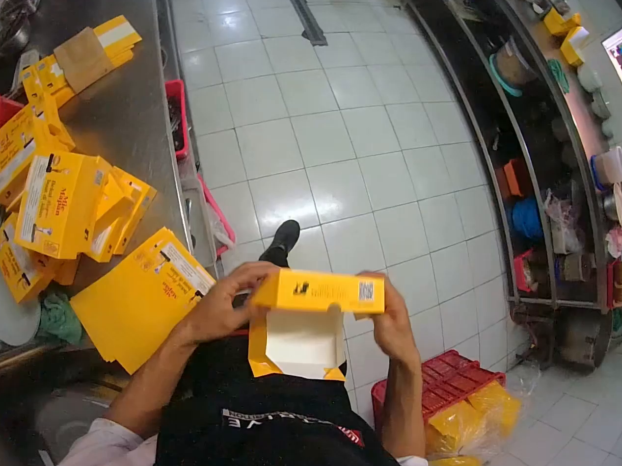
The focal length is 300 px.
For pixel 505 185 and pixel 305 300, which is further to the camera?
pixel 505 185

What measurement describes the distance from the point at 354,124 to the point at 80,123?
1.347 metres

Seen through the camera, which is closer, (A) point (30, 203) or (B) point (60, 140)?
(A) point (30, 203)

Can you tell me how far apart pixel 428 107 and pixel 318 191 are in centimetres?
94.9

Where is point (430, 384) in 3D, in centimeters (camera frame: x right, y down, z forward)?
(62.0, 72.4, 127.3)

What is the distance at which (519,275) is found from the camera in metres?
1.608

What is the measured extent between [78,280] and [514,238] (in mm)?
2160

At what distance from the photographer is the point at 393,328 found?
1.301ft

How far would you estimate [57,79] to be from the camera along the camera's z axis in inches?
18.61

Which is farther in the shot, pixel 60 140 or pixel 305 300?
pixel 60 140

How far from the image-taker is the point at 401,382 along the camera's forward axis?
403 millimetres

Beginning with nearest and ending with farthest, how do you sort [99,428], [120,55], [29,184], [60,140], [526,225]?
1. [99,428]
2. [29,184]
3. [60,140]
4. [120,55]
5. [526,225]

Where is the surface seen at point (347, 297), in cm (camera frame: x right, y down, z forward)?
(4.9, 8.4, 38.8)

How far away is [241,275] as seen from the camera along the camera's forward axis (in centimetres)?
40.0

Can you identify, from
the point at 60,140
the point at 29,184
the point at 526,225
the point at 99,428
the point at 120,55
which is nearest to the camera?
the point at 99,428

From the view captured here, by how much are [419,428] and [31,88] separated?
112.0 cm

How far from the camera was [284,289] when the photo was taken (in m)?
0.357

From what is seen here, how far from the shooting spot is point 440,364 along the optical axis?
1.509m

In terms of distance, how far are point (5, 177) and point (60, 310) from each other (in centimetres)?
29.6

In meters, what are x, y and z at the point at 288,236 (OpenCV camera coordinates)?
(-0.104, 0.017, 1.421)

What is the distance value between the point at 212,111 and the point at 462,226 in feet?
5.128

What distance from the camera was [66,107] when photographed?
587 millimetres

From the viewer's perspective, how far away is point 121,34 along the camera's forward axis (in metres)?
0.551
